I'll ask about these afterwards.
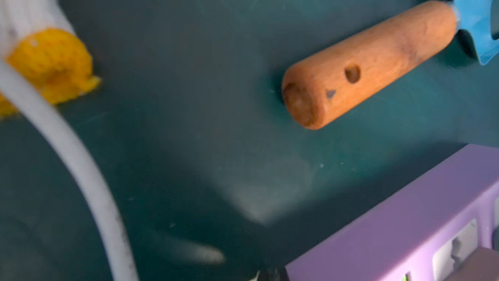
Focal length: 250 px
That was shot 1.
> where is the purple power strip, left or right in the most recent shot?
right
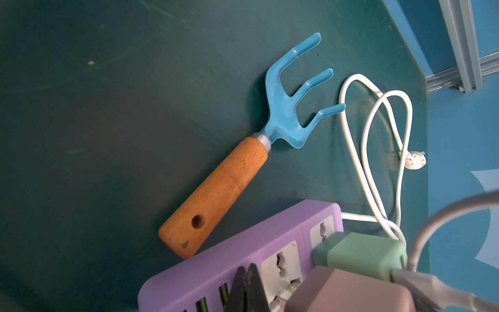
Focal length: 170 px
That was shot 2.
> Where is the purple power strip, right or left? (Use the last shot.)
left
